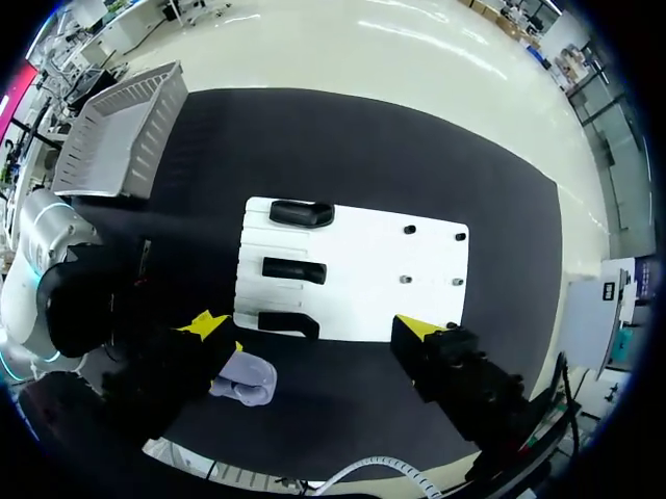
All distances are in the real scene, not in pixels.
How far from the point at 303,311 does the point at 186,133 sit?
0.314m

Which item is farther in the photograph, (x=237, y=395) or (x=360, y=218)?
(x=360, y=218)

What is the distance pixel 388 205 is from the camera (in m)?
0.261

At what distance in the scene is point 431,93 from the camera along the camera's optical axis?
0.265 meters

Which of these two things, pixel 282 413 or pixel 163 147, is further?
pixel 163 147

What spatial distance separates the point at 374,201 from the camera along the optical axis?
0.857ft

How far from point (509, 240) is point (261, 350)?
402mm

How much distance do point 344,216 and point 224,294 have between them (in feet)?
0.566

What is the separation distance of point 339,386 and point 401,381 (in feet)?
0.274

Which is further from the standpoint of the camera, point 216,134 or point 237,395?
point 216,134

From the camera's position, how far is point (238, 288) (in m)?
0.241

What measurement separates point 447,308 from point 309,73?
401 mm

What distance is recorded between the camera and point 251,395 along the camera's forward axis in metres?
0.104

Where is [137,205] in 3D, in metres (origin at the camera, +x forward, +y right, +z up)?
(0.252, -0.284, 0.058)

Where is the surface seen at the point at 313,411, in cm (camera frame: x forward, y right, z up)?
(23.1, -0.9, -22.5)

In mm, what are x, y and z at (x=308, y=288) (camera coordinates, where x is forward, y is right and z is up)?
(244, -13, -51)

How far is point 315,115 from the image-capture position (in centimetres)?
27.5

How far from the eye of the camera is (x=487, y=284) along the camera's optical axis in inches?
9.95

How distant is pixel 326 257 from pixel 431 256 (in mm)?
133

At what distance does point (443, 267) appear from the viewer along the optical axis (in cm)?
25.0

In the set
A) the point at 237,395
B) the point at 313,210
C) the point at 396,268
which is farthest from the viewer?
the point at 396,268

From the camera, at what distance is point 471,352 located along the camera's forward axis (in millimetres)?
64

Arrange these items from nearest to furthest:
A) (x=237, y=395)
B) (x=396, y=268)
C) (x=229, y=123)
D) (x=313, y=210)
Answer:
(x=237, y=395), (x=313, y=210), (x=396, y=268), (x=229, y=123)
